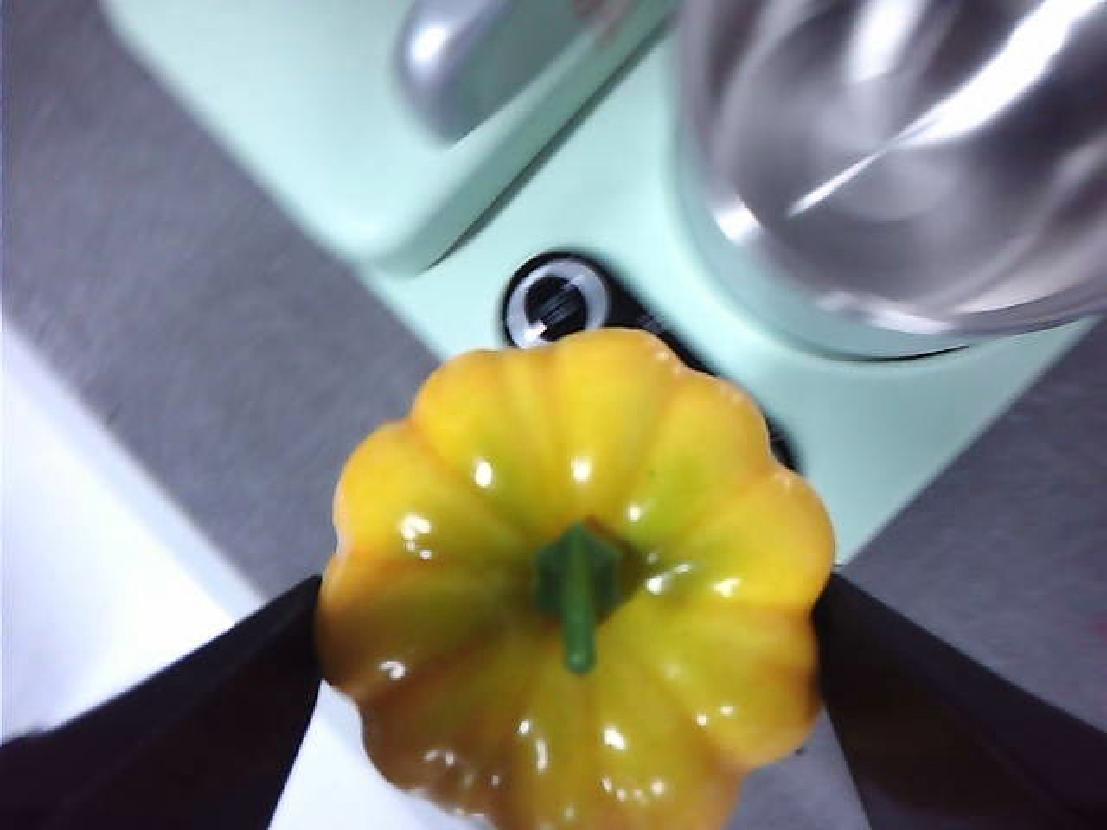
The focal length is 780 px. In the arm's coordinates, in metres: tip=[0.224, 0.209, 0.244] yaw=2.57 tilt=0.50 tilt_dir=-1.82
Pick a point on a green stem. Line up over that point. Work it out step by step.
Green stem: pixel (580, 593)
Spot straight below the gripper: (573, 599)
Gap right in the picture: about 0.005 m
Gap up in the picture: about 0.004 m
Picture right, in the arm's axes = (cos(yaw), sin(yaw)) = (cos(2.57), sin(2.57)) = (-0.841, 0.541)
Picture up, in the arm's axes = (-sin(yaw), cos(yaw)) = (-0.541, -0.841)
Move = gap right * picture right + gap up * picture up = 0.005 * (-0.841, 0.541) + 0.004 * (-0.541, -0.841) = (-0.006, -0.001) m
New position = tip + move = (0.224, 0.209) + (-0.006, -0.001) = (0.218, 0.208) m
Distance to move = sqrt((-0.006)^2 + (-0.001)^2) = 0.006 m
Lined up to begin with (within 0.02 m)? 0.006 < 0.02, so yes
